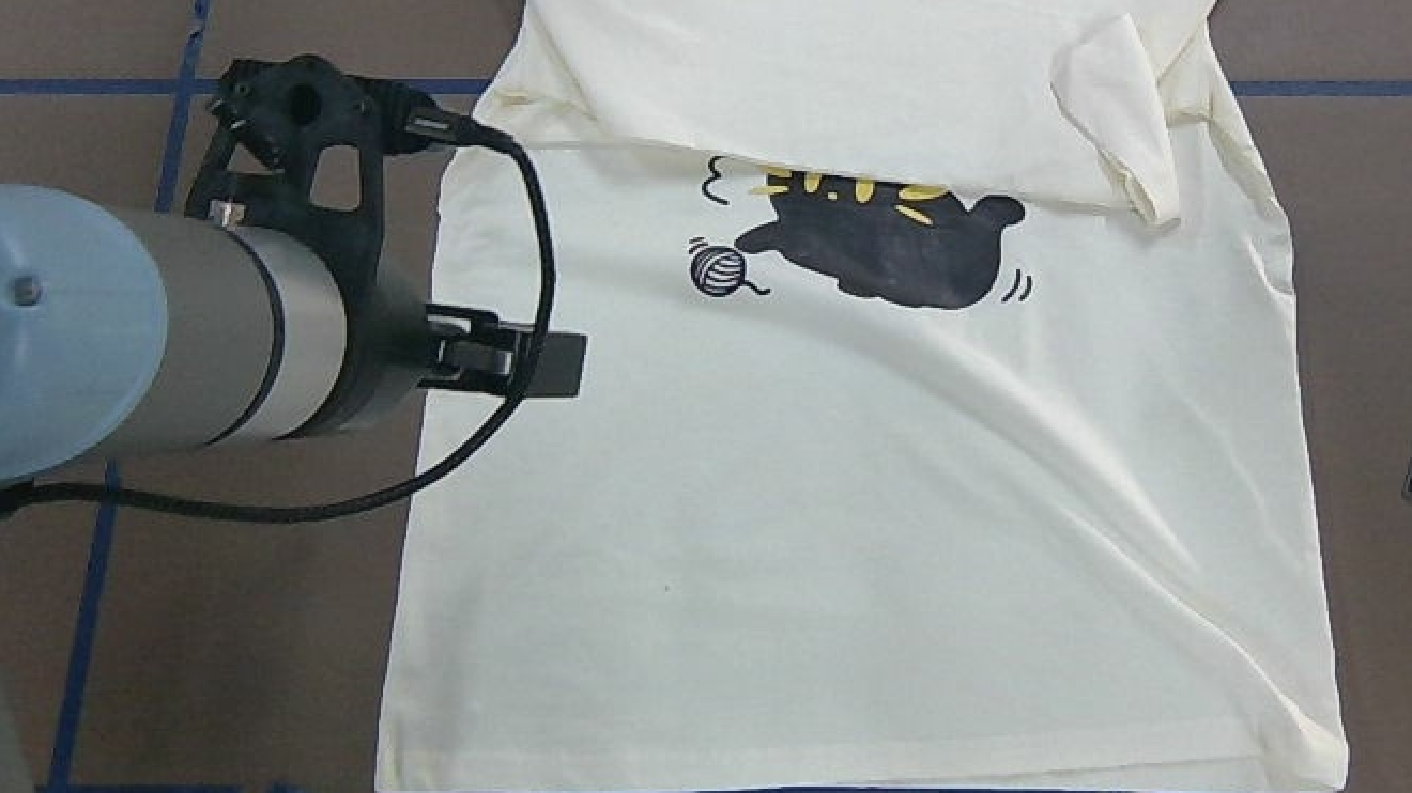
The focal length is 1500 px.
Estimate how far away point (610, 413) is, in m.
0.824
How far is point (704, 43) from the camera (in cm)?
89.9
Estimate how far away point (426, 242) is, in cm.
86.2
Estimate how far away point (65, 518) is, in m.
0.802
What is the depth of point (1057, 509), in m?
0.799
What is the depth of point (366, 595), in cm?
79.0
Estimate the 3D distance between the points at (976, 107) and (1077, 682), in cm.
33.4
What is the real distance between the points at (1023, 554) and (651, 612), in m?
0.199
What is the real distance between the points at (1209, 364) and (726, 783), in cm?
34.3
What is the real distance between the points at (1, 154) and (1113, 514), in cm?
67.6
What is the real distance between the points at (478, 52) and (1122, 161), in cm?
39.0
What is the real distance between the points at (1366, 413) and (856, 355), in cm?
28.4
